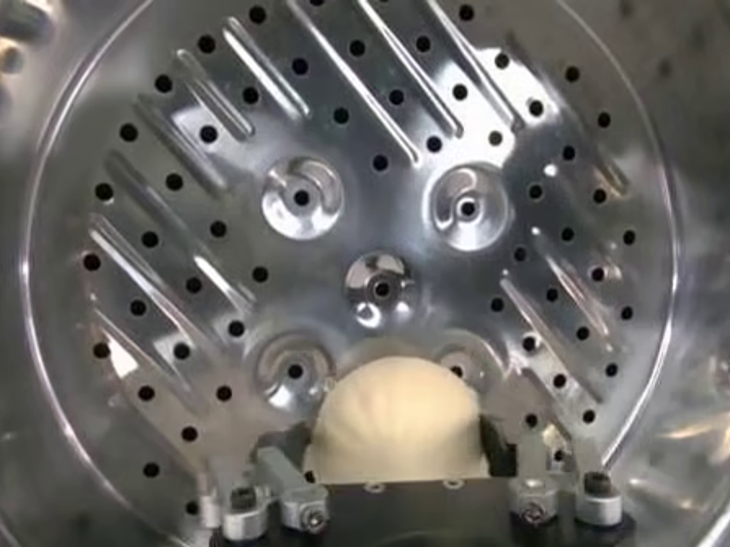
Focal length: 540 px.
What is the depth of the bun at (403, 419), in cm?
23.2
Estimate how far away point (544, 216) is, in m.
0.238
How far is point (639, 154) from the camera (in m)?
0.233
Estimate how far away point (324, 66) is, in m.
0.215
